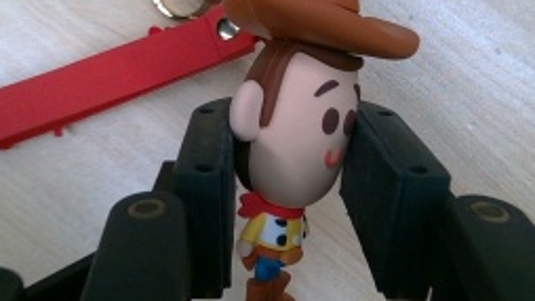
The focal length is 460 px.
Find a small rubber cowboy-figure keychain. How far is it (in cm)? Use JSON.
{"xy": [293, 106], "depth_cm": 8.9}
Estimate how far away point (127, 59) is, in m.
0.152
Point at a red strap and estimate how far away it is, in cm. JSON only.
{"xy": [32, 106], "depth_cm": 14.9}
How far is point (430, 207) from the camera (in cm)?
7.5
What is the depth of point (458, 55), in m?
0.160
